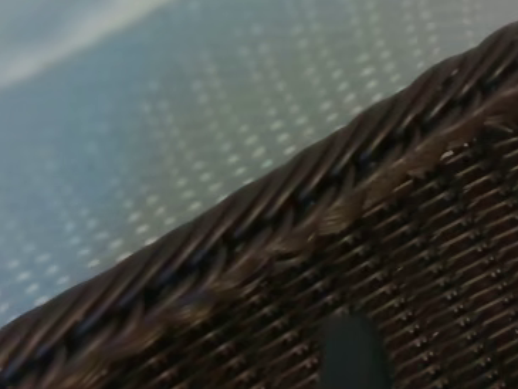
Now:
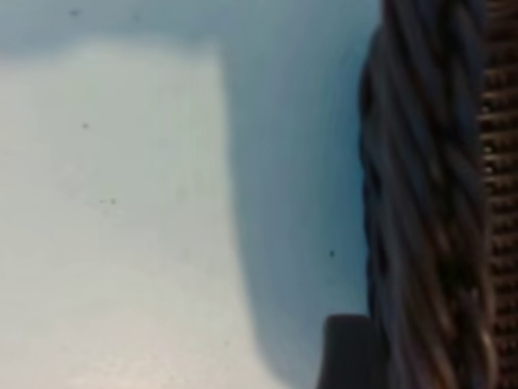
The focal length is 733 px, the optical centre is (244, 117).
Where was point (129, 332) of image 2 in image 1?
out of view
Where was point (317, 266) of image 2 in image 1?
out of view
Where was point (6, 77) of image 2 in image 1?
out of view
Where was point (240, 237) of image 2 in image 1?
out of view
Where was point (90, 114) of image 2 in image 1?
out of view
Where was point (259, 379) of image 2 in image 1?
out of view
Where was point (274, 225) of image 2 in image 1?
out of view
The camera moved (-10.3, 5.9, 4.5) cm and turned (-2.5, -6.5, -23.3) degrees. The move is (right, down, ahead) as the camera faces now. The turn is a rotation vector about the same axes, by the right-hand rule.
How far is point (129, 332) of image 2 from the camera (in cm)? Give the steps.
In image 1: out of view, so can't triangulate
Depth by eye ≈ 23.2 cm
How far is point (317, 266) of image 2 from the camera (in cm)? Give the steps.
In image 1: out of view, so can't triangulate
Depth by eye ≈ 24.9 cm
